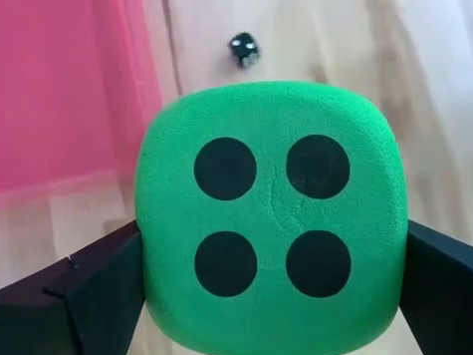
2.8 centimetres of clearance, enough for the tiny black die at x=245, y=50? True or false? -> true
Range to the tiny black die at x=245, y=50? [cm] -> 18.1
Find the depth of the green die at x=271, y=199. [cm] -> 8.5
